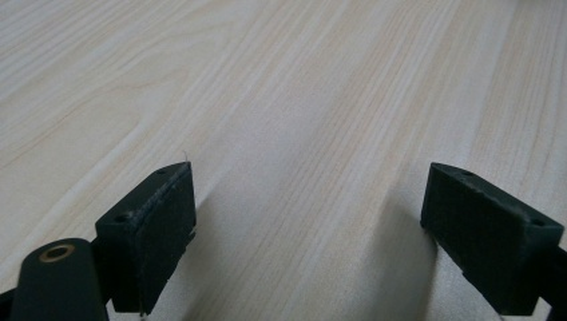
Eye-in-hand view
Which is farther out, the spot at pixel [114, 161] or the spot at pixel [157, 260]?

The spot at pixel [114, 161] is the farther one.

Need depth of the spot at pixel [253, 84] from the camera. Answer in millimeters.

The spot at pixel [253, 84] sits about 133 mm away.

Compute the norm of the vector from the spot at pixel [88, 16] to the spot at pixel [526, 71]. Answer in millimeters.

Best guess: 225 mm.

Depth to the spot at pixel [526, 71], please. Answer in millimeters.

137 mm from the camera.

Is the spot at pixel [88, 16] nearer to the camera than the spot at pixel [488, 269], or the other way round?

Closer: the spot at pixel [488, 269]

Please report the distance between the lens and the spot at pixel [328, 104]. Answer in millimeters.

Depth: 128 mm.

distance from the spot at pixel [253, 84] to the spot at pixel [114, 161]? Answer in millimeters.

My estimate is 66 mm.

